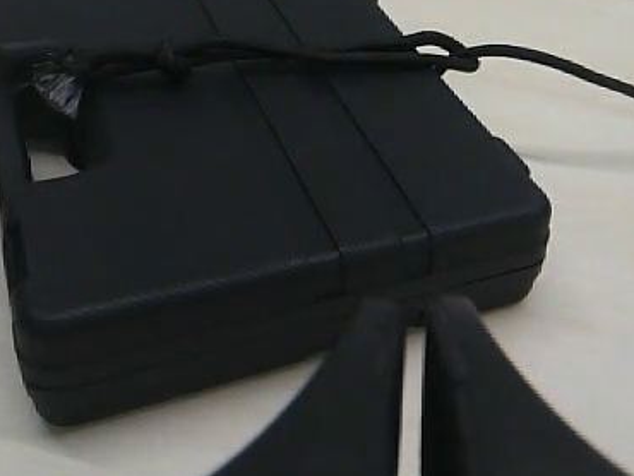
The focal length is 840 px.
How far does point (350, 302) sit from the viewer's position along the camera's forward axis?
332 millimetres

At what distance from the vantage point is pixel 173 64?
39.8cm

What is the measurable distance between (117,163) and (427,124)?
0.139 meters

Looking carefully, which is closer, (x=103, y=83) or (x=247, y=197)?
(x=247, y=197)

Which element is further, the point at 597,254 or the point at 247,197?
the point at 597,254

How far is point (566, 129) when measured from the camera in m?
0.496

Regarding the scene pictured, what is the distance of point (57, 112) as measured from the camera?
1.280 feet

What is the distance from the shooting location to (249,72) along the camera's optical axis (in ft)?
1.355

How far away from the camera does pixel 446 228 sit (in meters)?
0.333

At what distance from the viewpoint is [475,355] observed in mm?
97

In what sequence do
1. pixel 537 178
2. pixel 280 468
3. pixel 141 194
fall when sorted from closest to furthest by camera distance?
pixel 280 468, pixel 141 194, pixel 537 178

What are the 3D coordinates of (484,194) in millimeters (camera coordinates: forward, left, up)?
(350, -70, 18)

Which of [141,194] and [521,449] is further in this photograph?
[141,194]

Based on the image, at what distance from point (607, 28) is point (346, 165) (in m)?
0.341

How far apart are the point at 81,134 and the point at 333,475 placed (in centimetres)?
34.7

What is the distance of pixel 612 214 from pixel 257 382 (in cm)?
21.1

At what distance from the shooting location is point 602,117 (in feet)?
1.666

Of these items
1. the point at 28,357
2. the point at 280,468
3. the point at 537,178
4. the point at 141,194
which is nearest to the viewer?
the point at 280,468

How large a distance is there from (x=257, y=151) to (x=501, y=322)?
0.428 feet

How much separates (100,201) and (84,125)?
0.228 ft

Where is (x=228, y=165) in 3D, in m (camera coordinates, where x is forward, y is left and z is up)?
(0.356, 0.037, 0.031)

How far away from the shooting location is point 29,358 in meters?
0.298

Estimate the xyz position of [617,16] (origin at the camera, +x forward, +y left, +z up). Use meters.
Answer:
(0.621, -0.230, 0.170)
